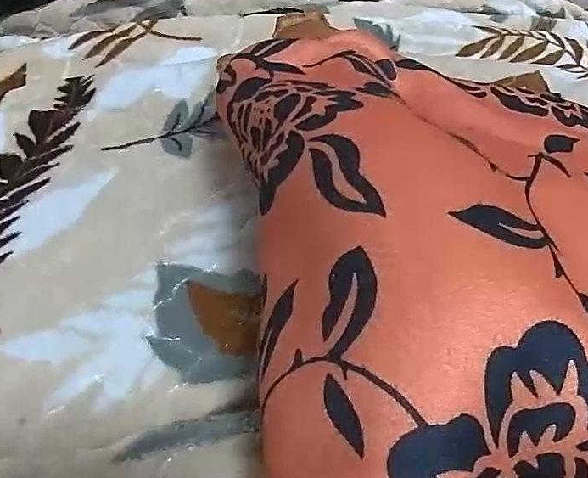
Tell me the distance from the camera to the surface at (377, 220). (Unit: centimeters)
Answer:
13.1
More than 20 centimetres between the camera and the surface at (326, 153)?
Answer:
Nope.
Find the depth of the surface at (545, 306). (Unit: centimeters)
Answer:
11.4
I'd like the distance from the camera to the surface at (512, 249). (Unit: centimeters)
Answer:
12.5
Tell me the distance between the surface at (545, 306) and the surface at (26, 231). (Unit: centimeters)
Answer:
22.8
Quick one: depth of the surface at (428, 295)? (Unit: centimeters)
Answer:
11.5
